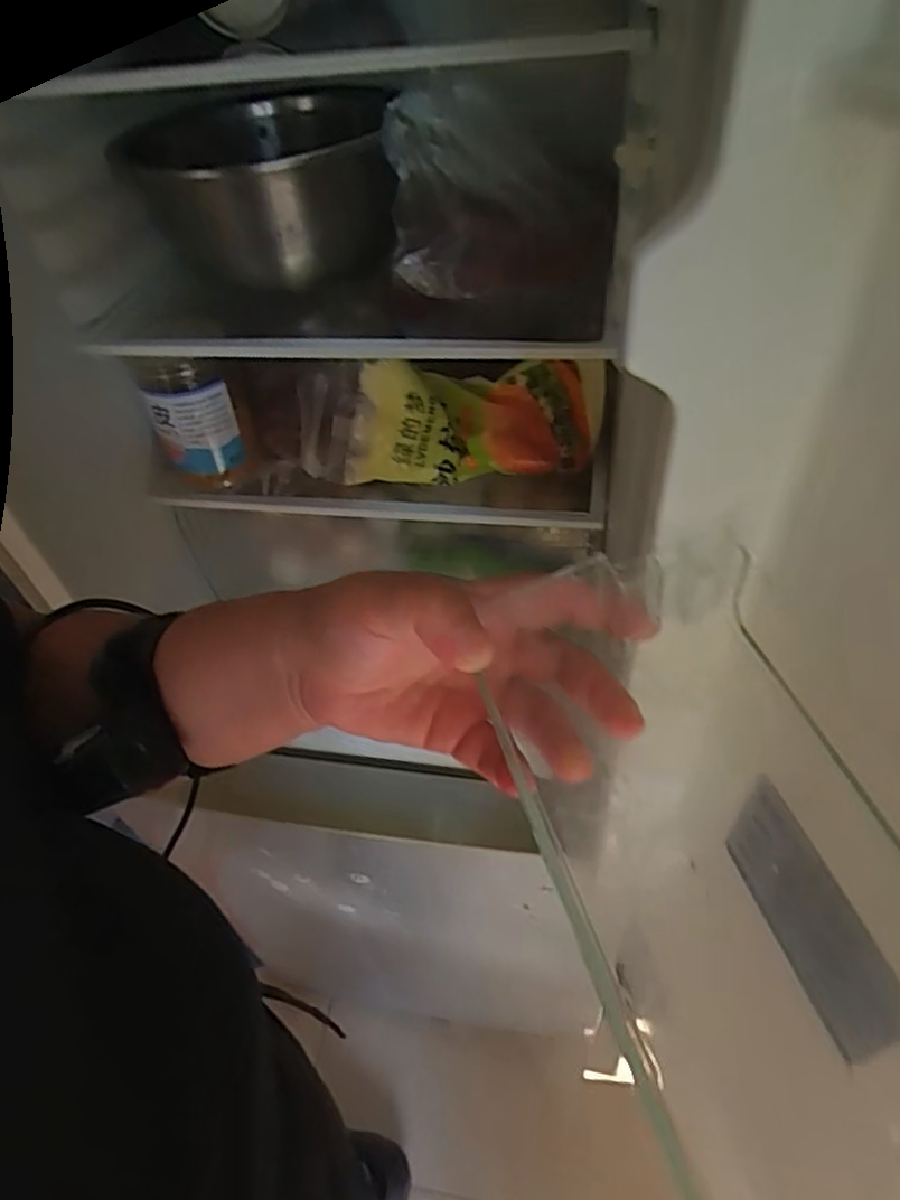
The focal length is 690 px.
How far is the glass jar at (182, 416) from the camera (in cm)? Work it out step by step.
Edge pixels: (177, 360), (215, 484)
True size ≈ 11.1 cm
Size in pixels = √((215 - 177)² + (484 - 360)²) = 130 px
Distance from the camera = focal length · true size / size in pixels = 690 · 11.1 / 130 = 58.9 cm
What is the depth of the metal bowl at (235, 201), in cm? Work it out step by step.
Edge pixels: (117, 174), (395, 174)
True size ≈ 22.0 cm
Size in pixels = 395 - 117 = 278 px
Distance from the camera = focal length · true size / size in pixels = 690 · 22.0 / 278 = 54.6 cm
